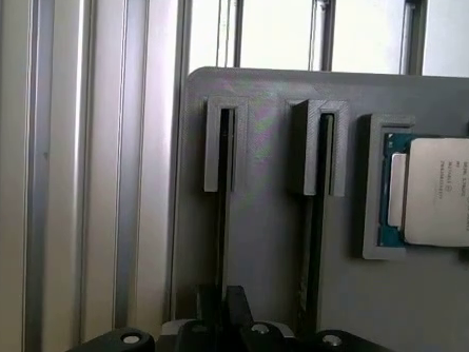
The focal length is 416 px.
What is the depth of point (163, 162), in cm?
18.0
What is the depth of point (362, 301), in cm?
17.5
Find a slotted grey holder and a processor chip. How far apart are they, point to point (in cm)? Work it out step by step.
Slotted grey holder: at (272, 239), depth ≈ 17.4 cm
Processor chip: at (446, 192), depth ≈ 15.9 cm
Offset across the image ≈ 6.8 cm
Depth offset = 17.4 − 15.9 = 1.5 cm
Distance = √(offset across the image² + depth offset²) = √(6.8² + 1.5²) = 7.0 cm
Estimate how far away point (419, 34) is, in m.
0.179
